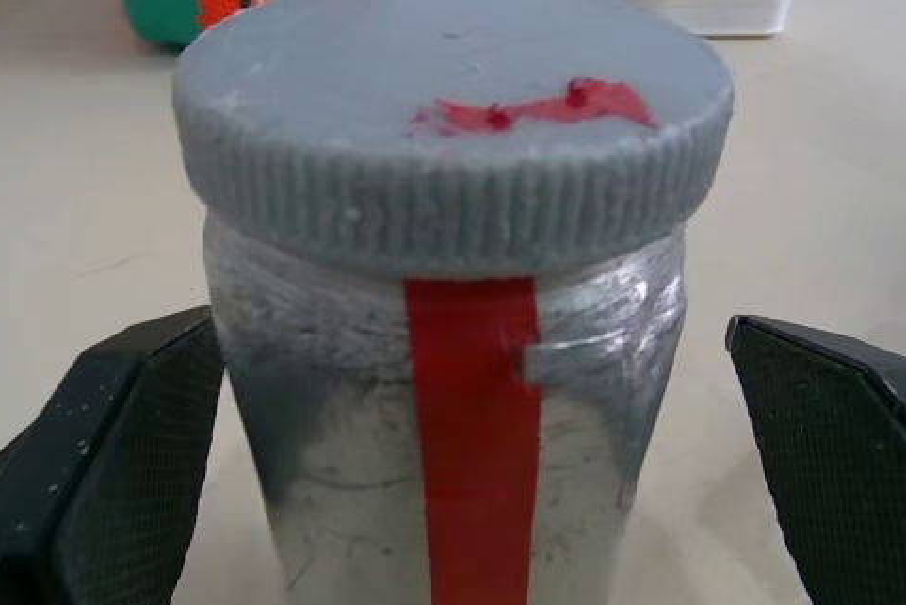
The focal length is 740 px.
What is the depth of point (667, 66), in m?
0.064
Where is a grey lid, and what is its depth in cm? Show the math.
Position in the image: (315, 149)
Opposite edges: (179, 128), (726, 128)
Size in the image = 726 - 179 = 547 px
Physical size ≈ 4.3 cm
Distance = focal length * physical size / size in the image = 740 * 4.3 / 547 = 5.8 cm
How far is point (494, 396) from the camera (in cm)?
6.2
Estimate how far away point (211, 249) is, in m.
0.064
